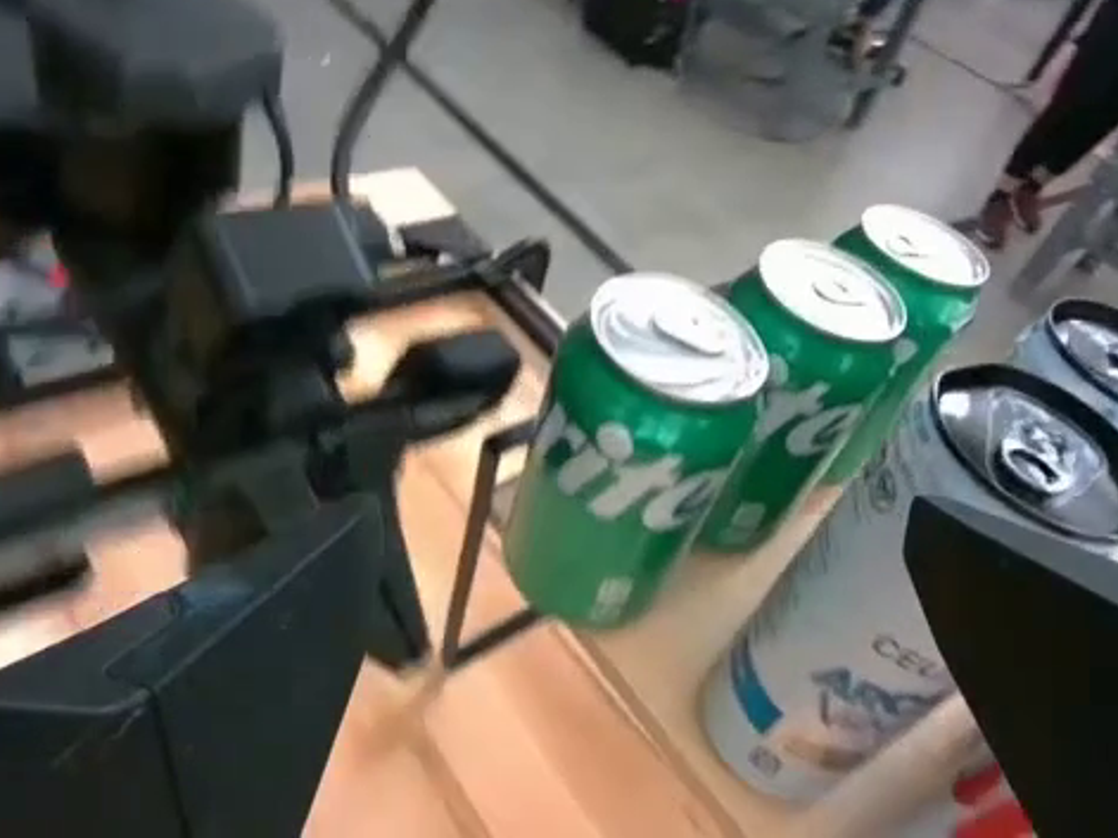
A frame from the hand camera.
For the green can near column 661, row 364, the width is 58 mm.
